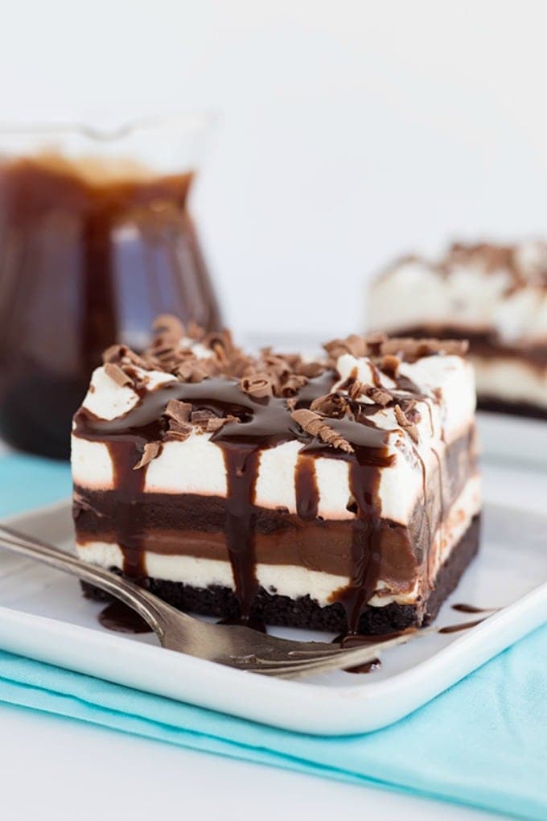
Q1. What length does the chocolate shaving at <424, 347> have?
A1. 2.0 cm

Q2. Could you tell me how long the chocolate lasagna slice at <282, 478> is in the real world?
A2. 8.3 cm

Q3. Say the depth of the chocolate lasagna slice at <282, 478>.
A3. 34.0 cm

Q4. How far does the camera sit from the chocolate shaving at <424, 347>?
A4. 38.7 cm

